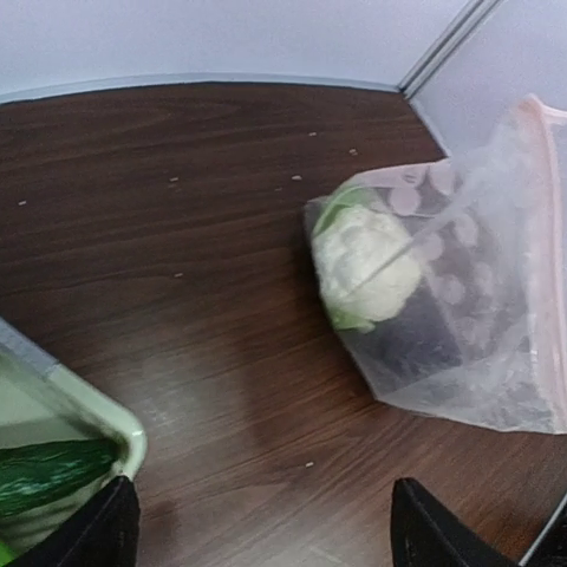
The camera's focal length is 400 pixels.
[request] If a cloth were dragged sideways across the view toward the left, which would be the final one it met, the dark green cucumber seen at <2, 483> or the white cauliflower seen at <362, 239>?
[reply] the dark green cucumber
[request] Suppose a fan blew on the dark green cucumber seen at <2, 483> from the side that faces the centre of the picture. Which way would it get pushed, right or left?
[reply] left
